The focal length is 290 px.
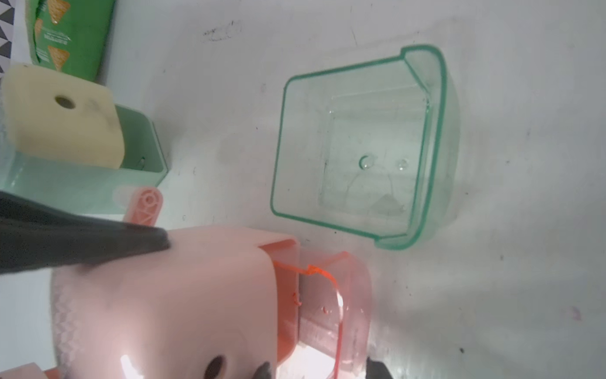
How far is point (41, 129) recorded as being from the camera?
0.14 metres

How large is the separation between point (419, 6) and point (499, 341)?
0.387 ft

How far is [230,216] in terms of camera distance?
0.17m

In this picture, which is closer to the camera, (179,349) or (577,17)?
(179,349)

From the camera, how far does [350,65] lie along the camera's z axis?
0.13 metres

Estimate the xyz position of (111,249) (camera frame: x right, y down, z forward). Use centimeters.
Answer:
(-6.2, 1.8, 9.1)

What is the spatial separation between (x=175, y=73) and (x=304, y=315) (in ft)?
0.56

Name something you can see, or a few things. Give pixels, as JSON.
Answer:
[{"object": "clear green tray", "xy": [360, 139]}, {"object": "clear red tray", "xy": [353, 298]}]

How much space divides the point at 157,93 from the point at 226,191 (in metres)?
0.10

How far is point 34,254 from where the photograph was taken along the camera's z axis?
7.8cm

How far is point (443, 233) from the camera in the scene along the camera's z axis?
0.352ft

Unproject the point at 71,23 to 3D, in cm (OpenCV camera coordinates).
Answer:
(-19.4, -12.9, 24.5)

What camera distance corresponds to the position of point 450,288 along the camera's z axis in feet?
0.34

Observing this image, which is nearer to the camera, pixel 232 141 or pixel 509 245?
pixel 509 245

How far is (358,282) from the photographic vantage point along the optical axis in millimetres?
118

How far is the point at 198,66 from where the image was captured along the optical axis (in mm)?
191

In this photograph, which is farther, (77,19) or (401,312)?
(77,19)
